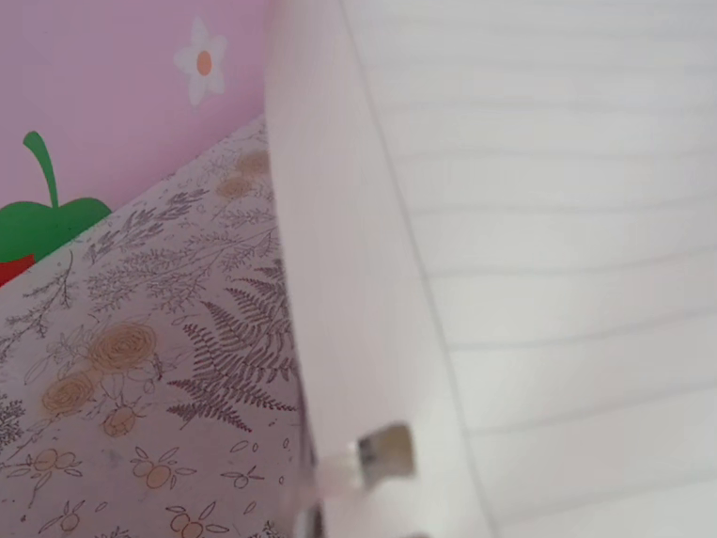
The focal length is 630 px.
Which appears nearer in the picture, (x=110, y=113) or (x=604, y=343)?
(x=604, y=343)

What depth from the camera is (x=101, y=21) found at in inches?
18.07

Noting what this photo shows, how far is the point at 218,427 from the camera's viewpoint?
31.4cm

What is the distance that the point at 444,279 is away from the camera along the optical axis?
3.20 inches

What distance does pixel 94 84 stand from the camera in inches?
18.23

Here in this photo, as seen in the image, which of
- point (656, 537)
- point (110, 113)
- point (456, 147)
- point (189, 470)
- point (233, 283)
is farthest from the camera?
point (110, 113)

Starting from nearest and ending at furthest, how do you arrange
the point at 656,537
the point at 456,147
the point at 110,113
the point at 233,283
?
the point at 656,537 < the point at 456,147 < the point at 233,283 < the point at 110,113

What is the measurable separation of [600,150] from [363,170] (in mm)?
35

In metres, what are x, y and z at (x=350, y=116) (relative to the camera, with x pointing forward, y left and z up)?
(0.097, 0.001, 0.021)

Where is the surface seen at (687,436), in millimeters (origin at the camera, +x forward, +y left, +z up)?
(71, -38, -19)

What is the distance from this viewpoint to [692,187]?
0.304 ft

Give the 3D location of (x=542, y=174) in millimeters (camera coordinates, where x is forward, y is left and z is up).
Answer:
(91, -26, 12)

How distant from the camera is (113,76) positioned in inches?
18.71

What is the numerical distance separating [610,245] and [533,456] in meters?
0.03

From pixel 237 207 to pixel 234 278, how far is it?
0.264 ft

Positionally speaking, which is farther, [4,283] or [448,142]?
[4,283]

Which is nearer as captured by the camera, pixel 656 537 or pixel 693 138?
pixel 656 537

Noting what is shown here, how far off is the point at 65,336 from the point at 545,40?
34.5cm

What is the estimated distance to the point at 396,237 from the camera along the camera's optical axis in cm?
8.5

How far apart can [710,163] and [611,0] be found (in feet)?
0.11

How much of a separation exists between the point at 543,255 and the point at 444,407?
2.5 centimetres

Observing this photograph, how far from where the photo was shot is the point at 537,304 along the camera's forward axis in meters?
0.08

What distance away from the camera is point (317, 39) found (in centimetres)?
10.6
